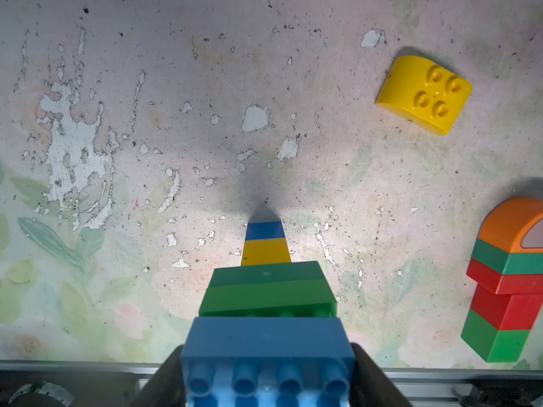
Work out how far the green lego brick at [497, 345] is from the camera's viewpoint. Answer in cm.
Maybe 22.1 cm.
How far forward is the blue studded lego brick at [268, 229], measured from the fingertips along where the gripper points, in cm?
The blue studded lego brick at [268, 229] is 10.7 cm ahead.
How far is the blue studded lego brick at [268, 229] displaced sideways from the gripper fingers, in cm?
Close to 0.1 cm right.
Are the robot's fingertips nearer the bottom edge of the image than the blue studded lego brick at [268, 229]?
Yes.
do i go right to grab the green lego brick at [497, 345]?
yes
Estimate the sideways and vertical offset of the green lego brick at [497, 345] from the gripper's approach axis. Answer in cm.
In the tool frame, pointing the fingers straight at the green lego brick at [497, 345] calls for a shift of 22.4 cm right and 11.5 cm down.
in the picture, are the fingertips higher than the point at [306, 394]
Yes.
